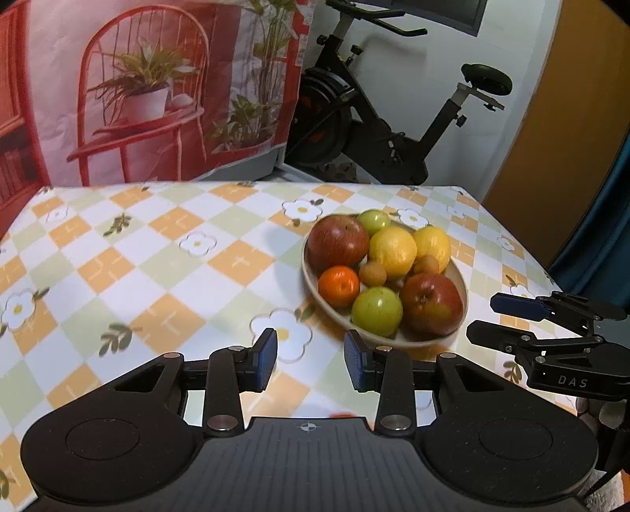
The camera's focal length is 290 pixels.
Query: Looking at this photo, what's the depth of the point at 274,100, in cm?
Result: about 104.0 cm
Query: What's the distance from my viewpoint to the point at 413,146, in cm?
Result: about 108.9 cm
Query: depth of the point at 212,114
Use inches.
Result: about 33.2 in
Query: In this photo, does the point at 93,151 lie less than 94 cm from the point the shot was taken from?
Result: yes
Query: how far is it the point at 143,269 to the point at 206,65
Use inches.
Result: about 29.5 in
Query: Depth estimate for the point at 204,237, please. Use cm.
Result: about 33.3 cm
